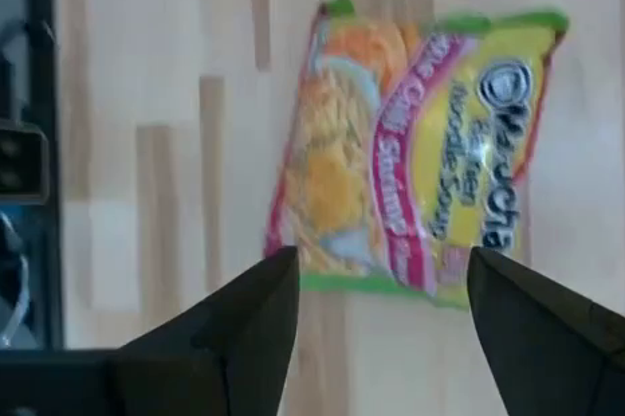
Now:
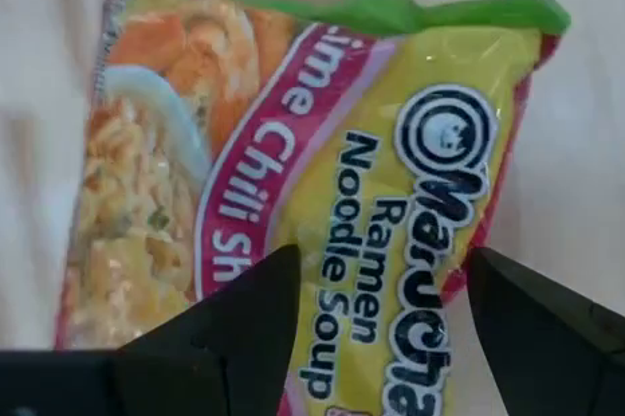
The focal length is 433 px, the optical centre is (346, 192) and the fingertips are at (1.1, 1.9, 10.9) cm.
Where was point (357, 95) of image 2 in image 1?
[457, 66]
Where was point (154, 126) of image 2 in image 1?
[348, 85]
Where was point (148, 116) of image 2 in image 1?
[345, 79]
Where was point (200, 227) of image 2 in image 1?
[373, 137]
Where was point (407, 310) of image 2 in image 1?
[495, 186]
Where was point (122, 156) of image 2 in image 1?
[329, 101]
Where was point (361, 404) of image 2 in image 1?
[465, 242]
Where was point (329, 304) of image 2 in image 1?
[447, 185]
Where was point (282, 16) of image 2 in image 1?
[415, 28]
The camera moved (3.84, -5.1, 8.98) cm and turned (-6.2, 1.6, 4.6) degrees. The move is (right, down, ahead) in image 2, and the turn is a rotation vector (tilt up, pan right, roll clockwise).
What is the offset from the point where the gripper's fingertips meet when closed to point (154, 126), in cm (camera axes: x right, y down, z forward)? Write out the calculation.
Same point in image 1: (348, 85)
Lens distortion: small
With the camera's turn undone = (348, 85) rotated by (6.2, -1.6, -4.6) degrees = (325, 34)
Disparity in x = 325 − 154 = 171 px
Pixels from centre = 325 − 346 = -21 px
Depth = (focal length × move right − pixels from centre × move ahead) / disparity = (433 × 3.84 − (-21) × 8.98) / 171 = (1662.72 − (-188.58)) / 171 = 1851.3 / 171 = 10.8 cm
Right of the camera = (x − centre x) × depth / focal length = (154 − 346) × 10.8 / 433 = -4.8 cm
Down from the camera = (y − centre y) × depth / focal length = (126 − 192) × 10.8 / 433 = -1.6 cm
Offset = (right, down, depth) − fingertips = (-4.8, -1.6, 10.8) − (1.1, 1.9, 10.9) = (-5.9, -3.5, -0.1) cm
Would the fingertips close on that exact spot? no
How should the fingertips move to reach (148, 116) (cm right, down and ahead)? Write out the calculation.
Same point in image 1: (345, 79)
Lens distortion: small
With the camera's turn undone = (345, 79) rotated by (6.2, -1.6, -4.6) degrees = (321, 28)
Disparity in x = 321 − 148 = 173 px
Pixels from centre = 321 − 346 = -25 px
Depth = (focal length × move right − pixels from centre × move ahead) / disparity = (433 × 3.84 − (-25) × 8.98) / 173 = (1662.72 − (-224.5)) / 173 = 1887.22 / 173 = 10.9 cm
Right of the camera = (x − centre x) × depth / focal length = (148 − 346) × 10.9 / 433 = -5.0 cm
Down from the camera = (y − centre y) × depth / focal length = (116 − 192) × 10.9 / 433 = -1.9 cm
Offset = (right, down, depth) − fingertips = (-5.0, -1.9, 10.9) − (1.1, 1.9, 10.9) = (-6.1, -3.8, 0.0) cm
Would the fingertips close on that exact spot? no
